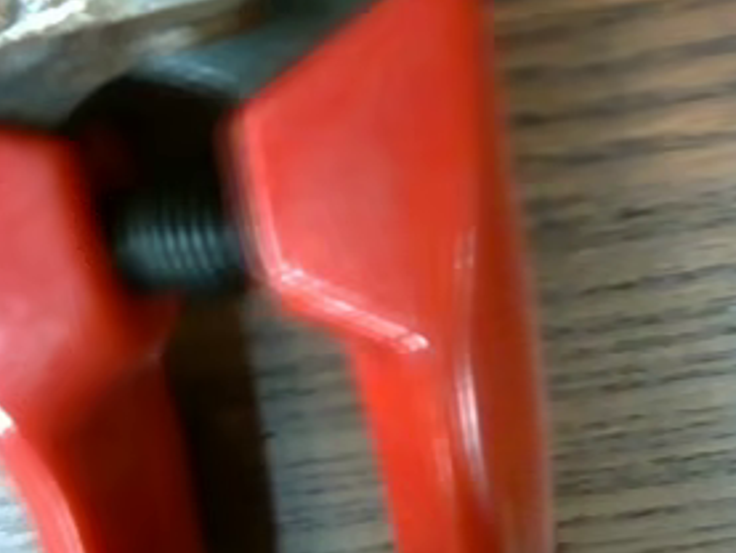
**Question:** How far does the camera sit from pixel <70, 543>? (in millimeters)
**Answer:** 78 mm

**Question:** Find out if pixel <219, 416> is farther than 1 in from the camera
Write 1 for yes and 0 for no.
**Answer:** 1

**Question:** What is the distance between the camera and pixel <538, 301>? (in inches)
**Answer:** 3.1 in

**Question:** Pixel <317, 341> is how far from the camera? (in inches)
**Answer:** 3.3 in

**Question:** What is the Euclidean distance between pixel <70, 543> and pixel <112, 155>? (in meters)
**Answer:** 0.034 m

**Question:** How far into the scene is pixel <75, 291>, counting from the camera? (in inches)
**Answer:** 2.8 in

